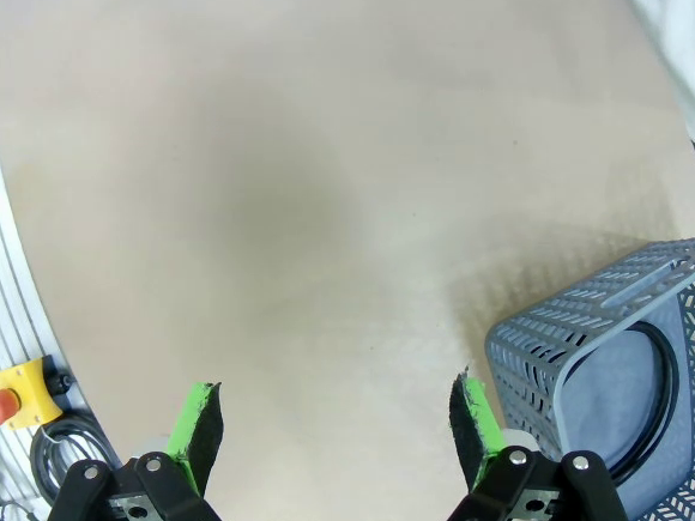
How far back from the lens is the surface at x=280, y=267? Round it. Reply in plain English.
About 30 centimeters from the camera.
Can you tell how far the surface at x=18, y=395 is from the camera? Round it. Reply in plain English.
37 centimeters, roughly.
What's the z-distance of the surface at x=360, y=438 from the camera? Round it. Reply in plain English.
About 31 centimeters.
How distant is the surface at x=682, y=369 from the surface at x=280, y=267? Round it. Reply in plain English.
It's about 39 centimeters.
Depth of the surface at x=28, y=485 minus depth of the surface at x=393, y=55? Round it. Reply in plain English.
13 centimeters more distance.
